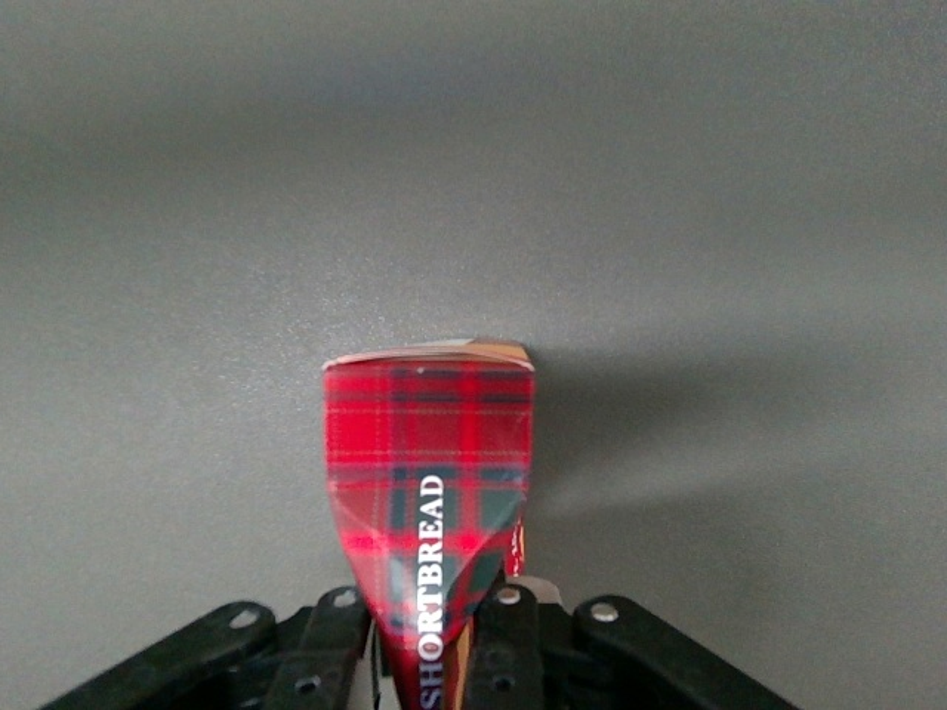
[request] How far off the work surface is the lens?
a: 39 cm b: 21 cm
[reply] b
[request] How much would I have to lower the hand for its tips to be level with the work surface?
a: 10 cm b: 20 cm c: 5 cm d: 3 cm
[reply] c
